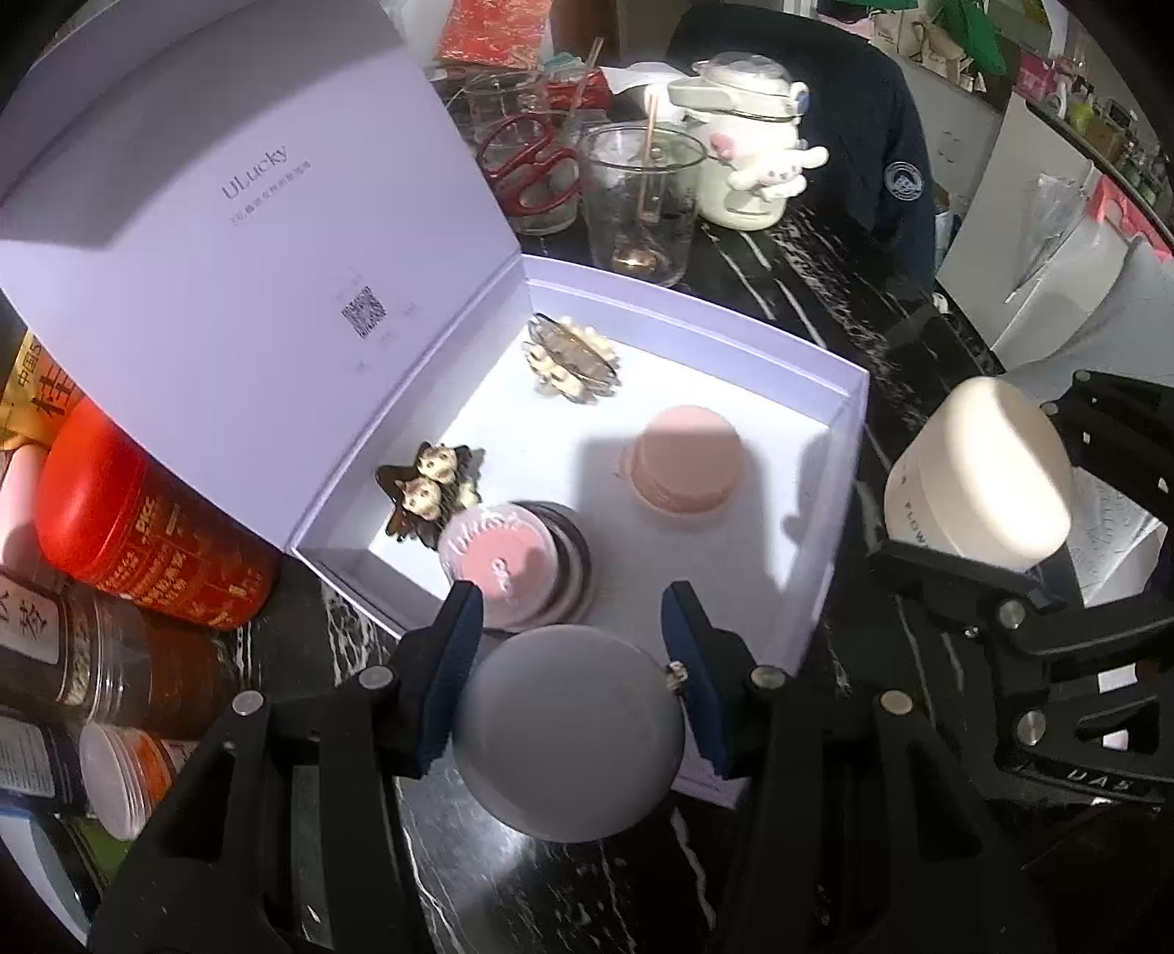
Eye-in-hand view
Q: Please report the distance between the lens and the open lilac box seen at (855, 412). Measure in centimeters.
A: 20.4 cm
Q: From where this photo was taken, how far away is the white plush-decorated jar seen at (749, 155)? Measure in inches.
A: 10.7 in
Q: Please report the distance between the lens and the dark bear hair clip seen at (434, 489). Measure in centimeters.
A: 21.3 cm
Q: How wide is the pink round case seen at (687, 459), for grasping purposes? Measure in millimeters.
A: 54 mm
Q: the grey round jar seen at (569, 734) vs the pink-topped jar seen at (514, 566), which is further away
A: The pink-topped jar
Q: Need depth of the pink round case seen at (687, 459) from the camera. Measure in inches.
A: 8.3 in
